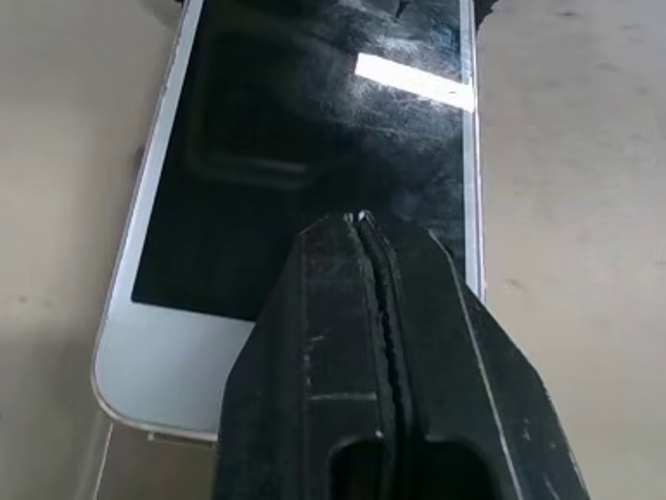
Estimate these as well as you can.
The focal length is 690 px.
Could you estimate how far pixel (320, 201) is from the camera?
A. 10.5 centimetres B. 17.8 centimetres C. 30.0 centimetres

A.

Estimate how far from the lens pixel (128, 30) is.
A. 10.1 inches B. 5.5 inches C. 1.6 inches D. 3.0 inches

B.

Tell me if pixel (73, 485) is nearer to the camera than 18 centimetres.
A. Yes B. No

A.

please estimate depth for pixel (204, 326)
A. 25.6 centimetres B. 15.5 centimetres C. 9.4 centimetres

C.

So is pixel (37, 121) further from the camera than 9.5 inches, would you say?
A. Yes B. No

B.

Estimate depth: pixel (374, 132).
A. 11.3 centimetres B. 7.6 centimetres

A.

